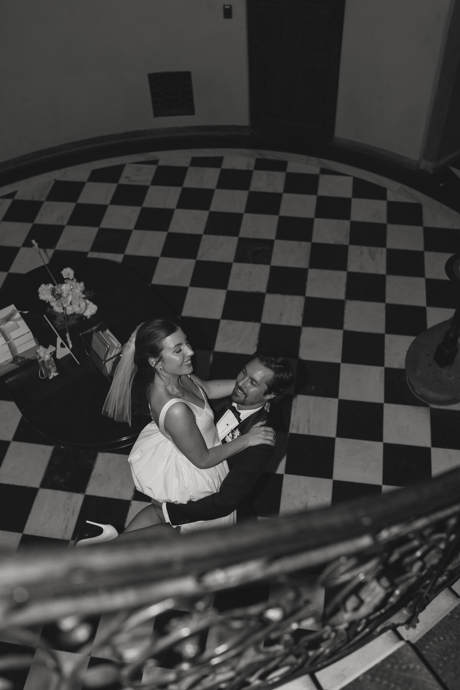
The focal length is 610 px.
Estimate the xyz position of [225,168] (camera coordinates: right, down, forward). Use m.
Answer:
(-0.05, -2.03, 6.98)

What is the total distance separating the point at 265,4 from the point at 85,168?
2.65 metres

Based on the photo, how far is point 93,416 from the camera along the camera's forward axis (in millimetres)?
3920

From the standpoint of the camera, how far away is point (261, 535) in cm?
110

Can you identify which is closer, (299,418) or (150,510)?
(150,510)

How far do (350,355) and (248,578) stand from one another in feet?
13.7

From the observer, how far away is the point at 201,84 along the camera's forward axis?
23.6 feet

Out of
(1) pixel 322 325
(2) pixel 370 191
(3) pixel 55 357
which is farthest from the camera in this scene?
(2) pixel 370 191

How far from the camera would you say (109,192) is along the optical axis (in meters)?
6.78

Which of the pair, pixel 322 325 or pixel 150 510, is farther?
pixel 322 325

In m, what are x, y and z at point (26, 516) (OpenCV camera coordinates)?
(-1.45, 1.23, 4.34)

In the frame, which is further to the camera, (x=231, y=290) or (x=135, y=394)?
(x=231, y=290)

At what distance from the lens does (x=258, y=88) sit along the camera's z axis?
23.4ft

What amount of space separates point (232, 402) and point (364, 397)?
185 cm

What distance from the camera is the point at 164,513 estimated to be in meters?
3.55

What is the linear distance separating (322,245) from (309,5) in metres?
2.45

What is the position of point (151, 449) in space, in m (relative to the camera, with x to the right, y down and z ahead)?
(-0.46, 0.61, 3.54)

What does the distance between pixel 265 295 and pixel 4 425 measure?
2.53 m

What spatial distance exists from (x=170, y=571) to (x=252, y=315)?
4.50 metres

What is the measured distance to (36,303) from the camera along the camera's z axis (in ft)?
15.0

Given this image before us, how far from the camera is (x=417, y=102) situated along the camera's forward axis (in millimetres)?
6395

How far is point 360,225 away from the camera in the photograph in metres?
6.25

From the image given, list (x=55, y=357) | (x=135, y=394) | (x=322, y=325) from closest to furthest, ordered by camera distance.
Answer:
(x=135, y=394), (x=55, y=357), (x=322, y=325)
